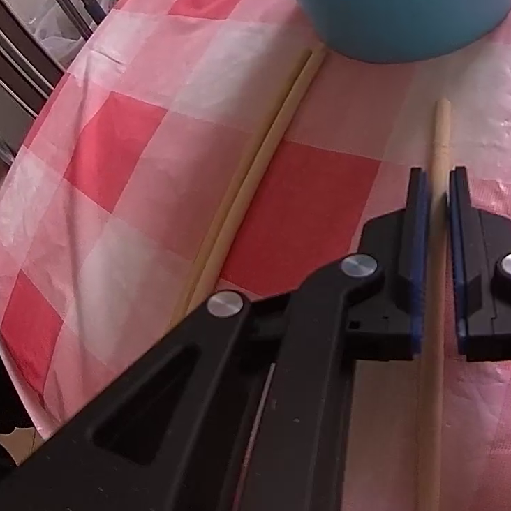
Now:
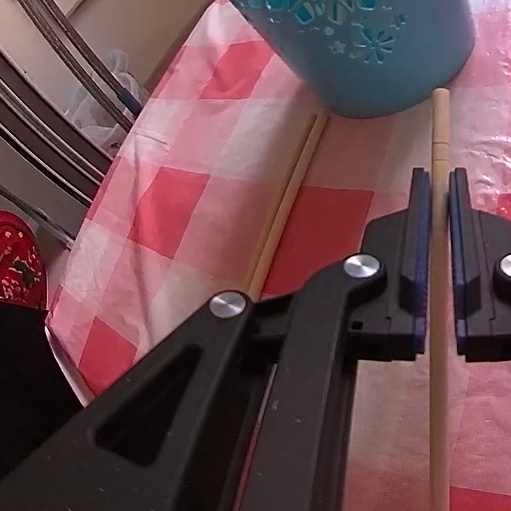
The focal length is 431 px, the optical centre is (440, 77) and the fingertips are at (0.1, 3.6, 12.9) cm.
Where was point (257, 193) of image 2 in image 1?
[225, 140]
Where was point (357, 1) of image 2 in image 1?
out of view
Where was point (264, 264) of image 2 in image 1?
[226, 235]
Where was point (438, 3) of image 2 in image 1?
out of view
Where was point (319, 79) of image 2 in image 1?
[325, 4]
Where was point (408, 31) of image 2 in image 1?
out of view
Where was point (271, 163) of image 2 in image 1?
[246, 104]
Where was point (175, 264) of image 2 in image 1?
[113, 220]
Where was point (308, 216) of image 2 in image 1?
[289, 181]
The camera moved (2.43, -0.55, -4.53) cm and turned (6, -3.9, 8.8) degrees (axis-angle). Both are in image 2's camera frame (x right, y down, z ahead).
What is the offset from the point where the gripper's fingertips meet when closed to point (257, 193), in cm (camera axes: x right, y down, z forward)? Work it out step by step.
Same point in image 1: (225, 140)
Lens distortion: too large to triangulate
Estimated depth ≈ 20.2 cm
Right of the camera ≈ -9.4 cm
Down from the camera ≈ 5.9 cm
Offset = (right, down, depth) - fingertips = (-9.4, 5.9, 20.2) - (0.1, 3.6, 12.9) = (-9.5, 2.3, 7.3) cm
Between the fingers? no
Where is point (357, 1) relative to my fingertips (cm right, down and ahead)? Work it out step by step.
Same point in image 1: out of view, so can't triangulate
Estimated depth ≈ 16.2 cm
Right of the camera ≈ -3.2 cm
Down from the camera ≈ -3.0 cm
Offset = (right, down, depth) - fingertips = (-3.2, -3.0, 16.2) - (0.1, 3.6, 12.9) = (-3.3, -6.6, 3.3) cm
Between the fingers? no
